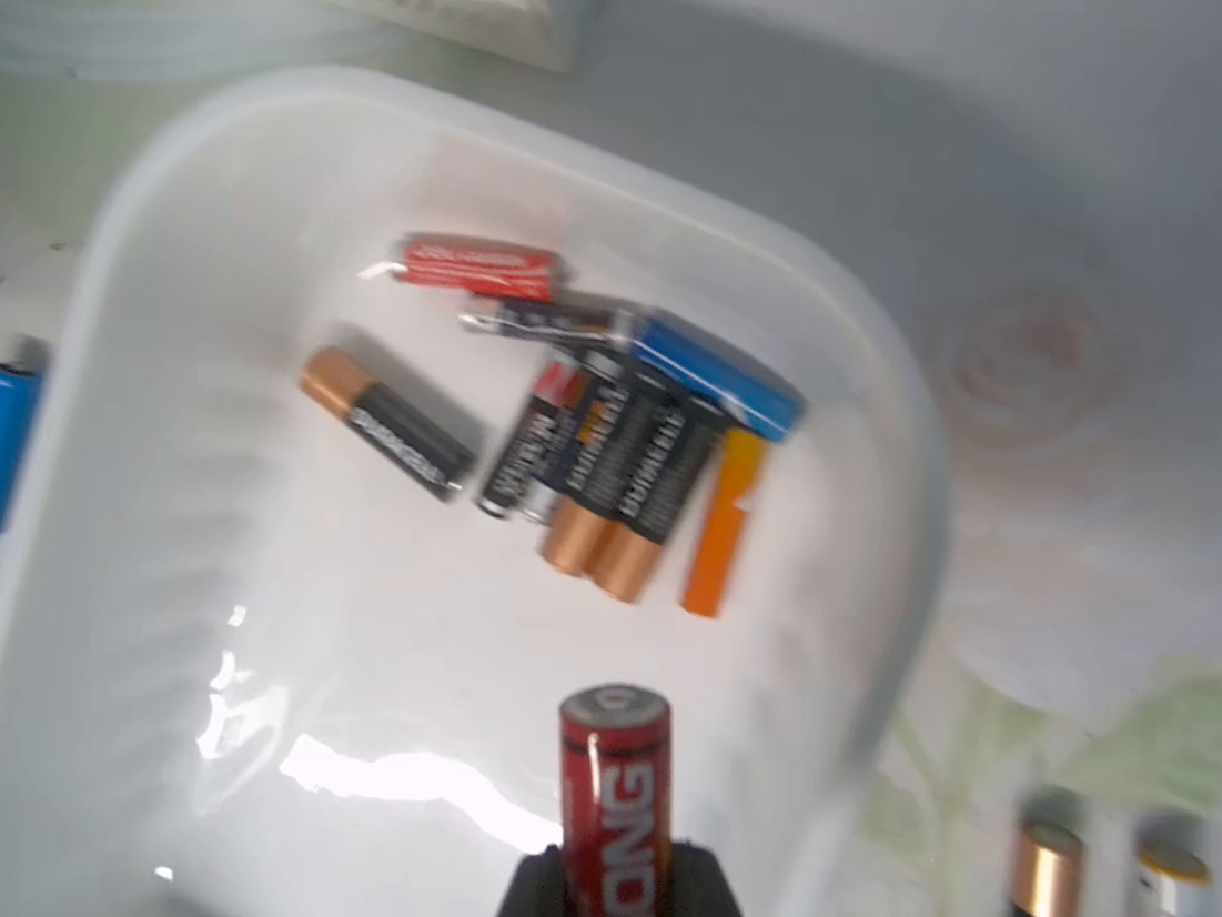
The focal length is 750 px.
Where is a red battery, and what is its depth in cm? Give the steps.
Pixel: (613, 779)
Edge pixels: (566, 889), (667, 889)
Size in pixels = 667 - 566 = 101 px
Real size ~ 1.1 cm
Depth = focal length * real size / size in pixels = 750 * 1.1 / 101 = 8.2 cm
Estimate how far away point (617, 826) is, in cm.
8.3
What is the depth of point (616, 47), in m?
0.19
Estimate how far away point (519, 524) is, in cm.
19.5
